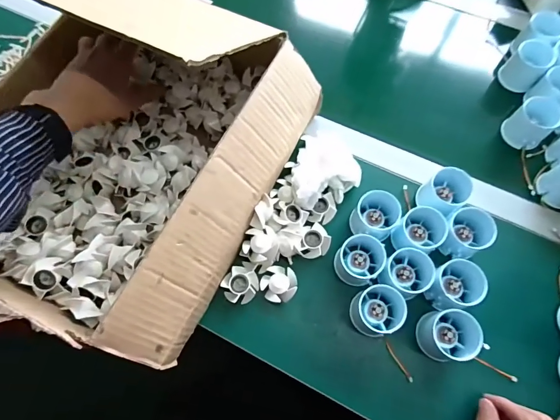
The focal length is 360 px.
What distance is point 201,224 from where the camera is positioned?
0.380m

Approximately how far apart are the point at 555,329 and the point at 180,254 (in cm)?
45.2

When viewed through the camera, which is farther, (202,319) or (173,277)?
(202,319)

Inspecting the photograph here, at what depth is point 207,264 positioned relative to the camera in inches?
15.31

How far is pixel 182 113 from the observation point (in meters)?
0.515

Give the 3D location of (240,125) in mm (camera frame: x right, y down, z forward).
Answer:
(-44, -95, 401)

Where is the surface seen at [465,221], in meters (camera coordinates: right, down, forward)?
(0.239, 0.015, 0.464)

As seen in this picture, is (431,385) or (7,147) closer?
(7,147)

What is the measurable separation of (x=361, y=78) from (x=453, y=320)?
2.420 ft

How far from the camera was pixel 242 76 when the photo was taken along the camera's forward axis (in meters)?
0.506

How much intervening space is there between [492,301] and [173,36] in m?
0.544

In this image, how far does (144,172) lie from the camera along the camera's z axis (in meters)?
0.462

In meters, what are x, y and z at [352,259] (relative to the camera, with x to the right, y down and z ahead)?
(0.088, 0.060, 0.437)

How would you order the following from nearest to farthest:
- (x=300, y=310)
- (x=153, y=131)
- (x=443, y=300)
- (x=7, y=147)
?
(x=7, y=147) → (x=443, y=300) → (x=300, y=310) → (x=153, y=131)

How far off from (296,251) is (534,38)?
18.98 inches

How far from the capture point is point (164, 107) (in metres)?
0.526

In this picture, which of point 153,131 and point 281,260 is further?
point 153,131

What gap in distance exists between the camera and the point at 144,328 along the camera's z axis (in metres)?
0.351

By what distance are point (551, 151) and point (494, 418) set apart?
36.8 centimetres

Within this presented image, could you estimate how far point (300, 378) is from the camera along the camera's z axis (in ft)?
1.420

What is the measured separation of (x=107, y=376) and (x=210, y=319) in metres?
0.423

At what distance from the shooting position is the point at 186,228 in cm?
36.9

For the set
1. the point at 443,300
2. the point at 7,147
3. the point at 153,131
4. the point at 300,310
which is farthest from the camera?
the point at 153,131
